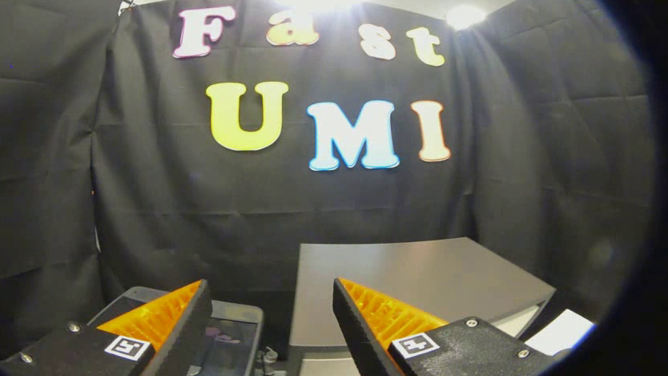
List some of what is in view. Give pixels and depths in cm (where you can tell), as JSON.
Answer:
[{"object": "cabinet", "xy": [422, 276], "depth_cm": 37.9}, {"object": "washing machine", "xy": [230, 365]}]

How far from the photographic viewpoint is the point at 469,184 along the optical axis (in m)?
1.105

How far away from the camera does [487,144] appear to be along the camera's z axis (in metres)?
1.023

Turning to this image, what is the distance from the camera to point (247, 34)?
0.937 m

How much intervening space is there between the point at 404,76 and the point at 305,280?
1096mm

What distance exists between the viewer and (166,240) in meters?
0.868

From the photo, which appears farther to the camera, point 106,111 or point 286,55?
point 286,55

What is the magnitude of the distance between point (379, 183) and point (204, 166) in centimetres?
70.6

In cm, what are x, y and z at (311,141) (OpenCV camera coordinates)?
(-8.5, -21.4, 103.9)

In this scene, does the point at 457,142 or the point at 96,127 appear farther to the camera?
the point at 457,142

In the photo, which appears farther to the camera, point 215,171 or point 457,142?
point 457,142

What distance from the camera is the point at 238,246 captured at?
970mm

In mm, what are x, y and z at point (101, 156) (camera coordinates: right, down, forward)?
(-872, -128, 702)

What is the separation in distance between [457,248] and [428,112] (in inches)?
31.54

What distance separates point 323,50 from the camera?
1025mm

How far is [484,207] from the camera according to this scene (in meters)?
1.028

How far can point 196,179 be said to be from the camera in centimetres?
91.4

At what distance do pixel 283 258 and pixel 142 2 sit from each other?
71.30 inches
